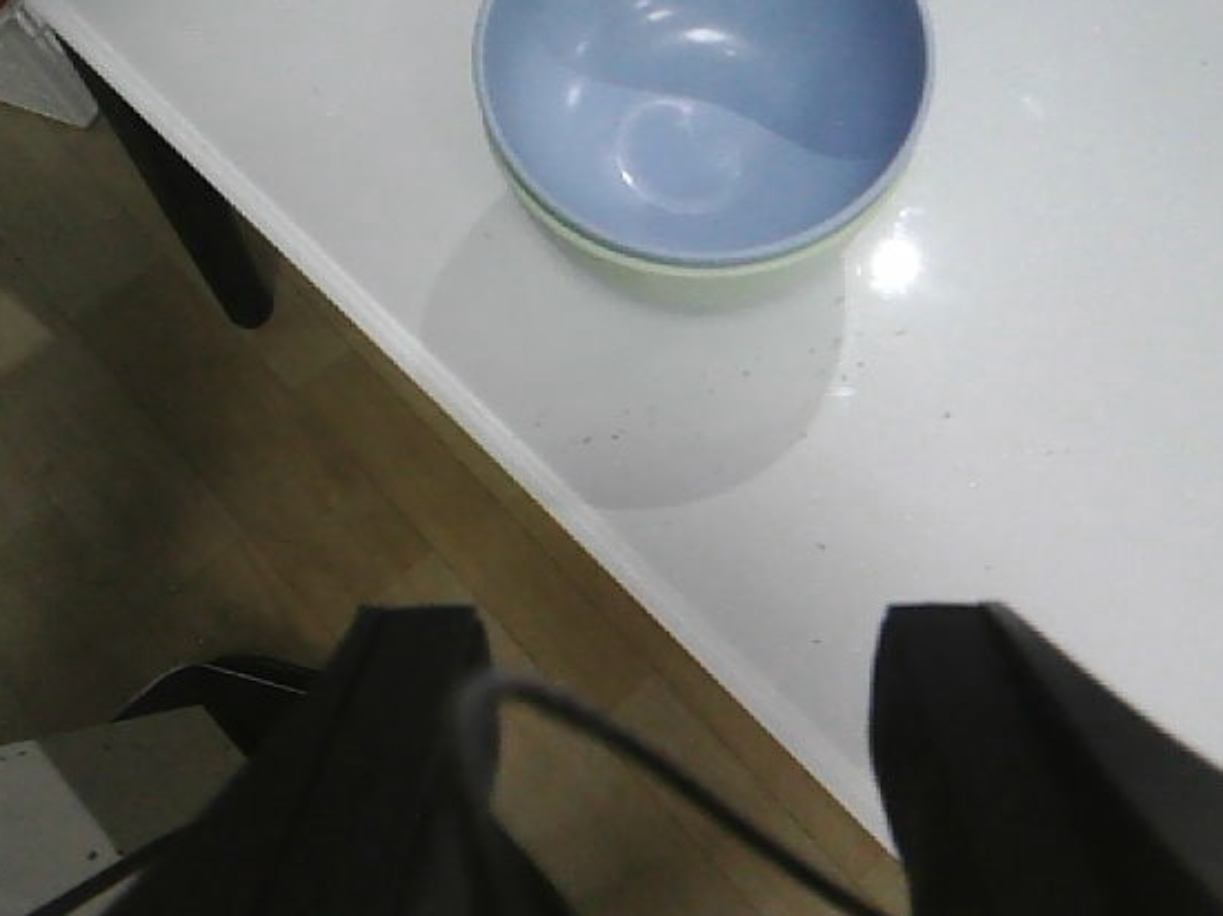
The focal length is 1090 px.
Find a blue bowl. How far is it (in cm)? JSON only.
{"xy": [701, 52], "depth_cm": 37.7}
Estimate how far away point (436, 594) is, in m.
1.13
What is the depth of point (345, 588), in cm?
113.3
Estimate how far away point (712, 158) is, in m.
0.37
